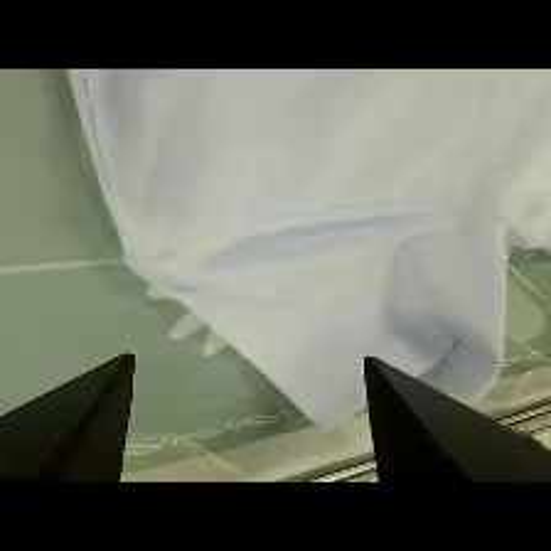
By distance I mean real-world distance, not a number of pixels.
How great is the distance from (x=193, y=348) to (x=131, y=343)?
0.107 ft

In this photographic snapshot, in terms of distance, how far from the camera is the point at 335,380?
348 millimetres

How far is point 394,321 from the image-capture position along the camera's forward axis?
340mm

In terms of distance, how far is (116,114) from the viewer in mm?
198

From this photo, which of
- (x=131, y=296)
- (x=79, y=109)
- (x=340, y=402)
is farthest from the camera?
(x=340, y=402)

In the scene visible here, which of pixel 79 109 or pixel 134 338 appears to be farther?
pixel 134 338

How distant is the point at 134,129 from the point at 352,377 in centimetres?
21.2

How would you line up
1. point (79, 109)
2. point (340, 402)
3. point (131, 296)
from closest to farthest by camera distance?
point (79, 109)
point (131, 296)
point (340, 402)

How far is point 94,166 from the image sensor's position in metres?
0.209

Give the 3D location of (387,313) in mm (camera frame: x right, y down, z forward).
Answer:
(74, 16, 333)

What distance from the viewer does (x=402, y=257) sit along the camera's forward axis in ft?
1.016

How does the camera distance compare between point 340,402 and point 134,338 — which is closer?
point 134,338

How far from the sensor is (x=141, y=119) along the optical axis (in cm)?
20.2

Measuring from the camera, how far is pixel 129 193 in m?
0.219

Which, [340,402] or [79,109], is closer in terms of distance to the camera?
[79,109]

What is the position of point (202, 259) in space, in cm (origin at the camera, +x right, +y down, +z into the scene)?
(-2.3, -1.1, 24.9)

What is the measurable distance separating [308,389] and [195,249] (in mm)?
135

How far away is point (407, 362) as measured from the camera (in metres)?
0.372

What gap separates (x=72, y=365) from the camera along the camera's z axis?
0.855 ft

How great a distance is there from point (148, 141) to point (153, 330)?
9.5 centimetres

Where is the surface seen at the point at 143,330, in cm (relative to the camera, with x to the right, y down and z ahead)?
(-5.1, 2.1, 26.7)

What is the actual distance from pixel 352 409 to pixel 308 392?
48mm

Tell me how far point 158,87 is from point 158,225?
5.6 cm
